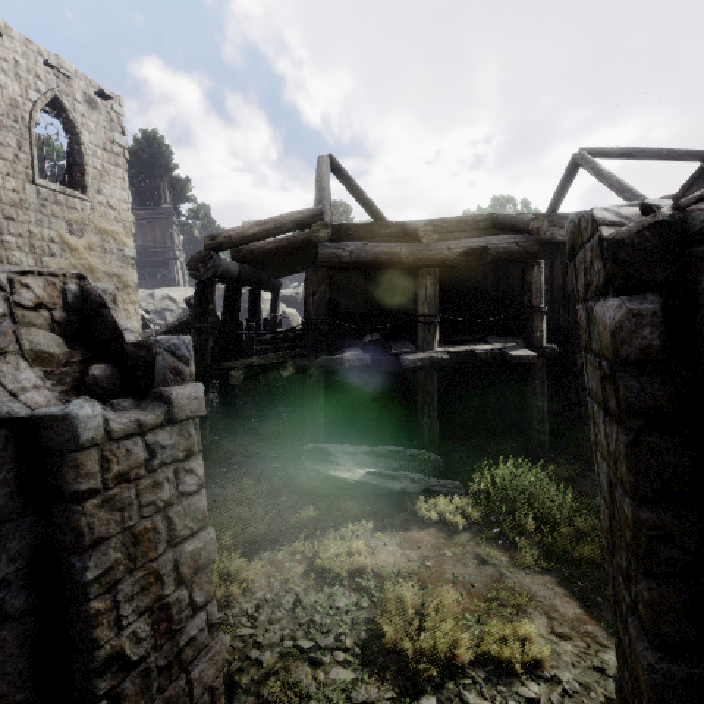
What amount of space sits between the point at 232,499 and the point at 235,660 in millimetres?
3337

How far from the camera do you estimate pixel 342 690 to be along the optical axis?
15.2 ft

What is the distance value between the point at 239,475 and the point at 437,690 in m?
5.54

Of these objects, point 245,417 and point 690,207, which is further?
point 245,417

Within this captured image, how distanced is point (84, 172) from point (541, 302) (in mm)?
15159

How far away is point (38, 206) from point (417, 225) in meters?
11.5

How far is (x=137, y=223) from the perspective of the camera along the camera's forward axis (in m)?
37.0

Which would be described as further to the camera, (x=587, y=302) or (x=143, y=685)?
(x=143, y=685)

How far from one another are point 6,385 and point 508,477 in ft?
23.6

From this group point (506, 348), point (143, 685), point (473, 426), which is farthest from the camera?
point (473, 426)

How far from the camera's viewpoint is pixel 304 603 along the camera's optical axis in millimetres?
5754

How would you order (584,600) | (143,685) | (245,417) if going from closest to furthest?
1. (143,685)
2. (584,600)
3. (245,417)

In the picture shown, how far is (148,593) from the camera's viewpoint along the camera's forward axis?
12.5 feet

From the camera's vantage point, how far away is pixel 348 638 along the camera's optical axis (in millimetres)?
5276

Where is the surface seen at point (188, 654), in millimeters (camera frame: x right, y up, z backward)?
(-1341, -2504, -4174)

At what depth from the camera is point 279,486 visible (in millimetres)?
8853

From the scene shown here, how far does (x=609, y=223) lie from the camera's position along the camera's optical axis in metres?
2.25

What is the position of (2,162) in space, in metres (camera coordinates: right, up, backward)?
(-9.50, 5.22, -13.17)

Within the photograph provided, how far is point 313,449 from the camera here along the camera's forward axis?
8632 mm

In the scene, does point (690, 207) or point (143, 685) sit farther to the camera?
point (143, 685)

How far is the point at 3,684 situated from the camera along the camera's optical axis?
324 cm

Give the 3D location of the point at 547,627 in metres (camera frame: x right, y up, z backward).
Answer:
(2.27, -3.15, -5.46)

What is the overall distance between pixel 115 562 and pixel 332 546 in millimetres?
3652
